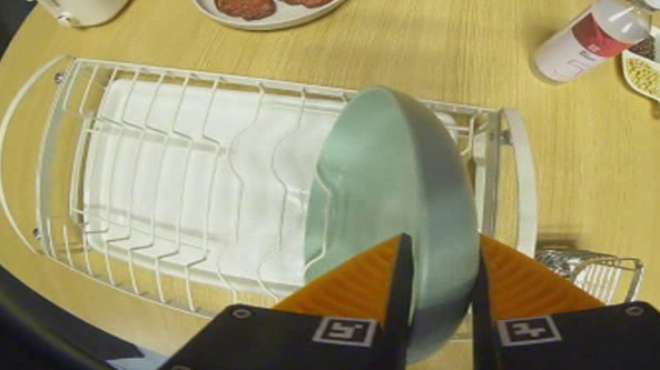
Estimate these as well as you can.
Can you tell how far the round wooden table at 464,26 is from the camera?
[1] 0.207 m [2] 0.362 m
2
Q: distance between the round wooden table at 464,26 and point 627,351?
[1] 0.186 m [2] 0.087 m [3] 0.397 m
3
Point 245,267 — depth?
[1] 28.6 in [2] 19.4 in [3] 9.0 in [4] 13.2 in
4
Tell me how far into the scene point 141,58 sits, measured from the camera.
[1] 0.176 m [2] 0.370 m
2
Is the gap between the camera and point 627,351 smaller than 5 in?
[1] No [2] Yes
2
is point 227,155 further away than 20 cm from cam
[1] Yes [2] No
1
